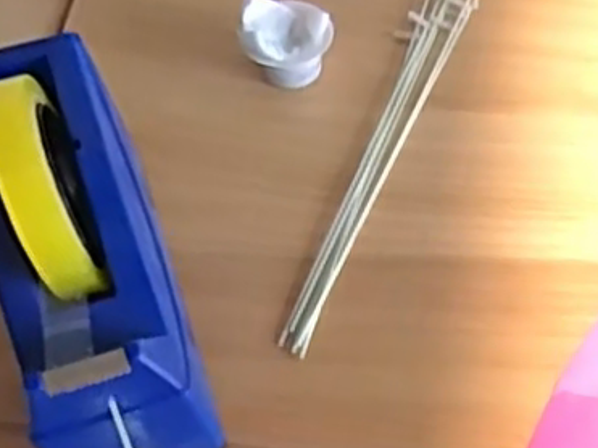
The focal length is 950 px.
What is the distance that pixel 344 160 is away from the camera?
568 millimetres

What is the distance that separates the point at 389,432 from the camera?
467 mm

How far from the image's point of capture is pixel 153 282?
1.487 feet

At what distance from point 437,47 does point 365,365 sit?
0.23 meters

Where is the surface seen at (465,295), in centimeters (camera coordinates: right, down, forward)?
(8.9, 3.8, 50.8)

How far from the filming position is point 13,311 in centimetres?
43.5

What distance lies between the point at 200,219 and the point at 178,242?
18 millimetres

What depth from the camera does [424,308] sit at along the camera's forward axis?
505mm

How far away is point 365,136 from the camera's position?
22.77 inches

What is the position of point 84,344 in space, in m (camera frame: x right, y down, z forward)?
(-0.082, 0.048, 0.400)

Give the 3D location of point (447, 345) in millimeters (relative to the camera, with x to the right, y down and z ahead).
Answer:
(77, 63, 490)

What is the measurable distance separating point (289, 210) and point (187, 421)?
15.9 centimetres

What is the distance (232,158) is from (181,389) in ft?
0.63

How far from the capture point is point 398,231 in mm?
535

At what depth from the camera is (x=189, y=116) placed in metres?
0.59

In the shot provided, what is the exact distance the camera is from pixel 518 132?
56.9 cm

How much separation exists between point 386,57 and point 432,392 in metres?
0.24

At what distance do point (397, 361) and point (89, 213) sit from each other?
16.1 cm
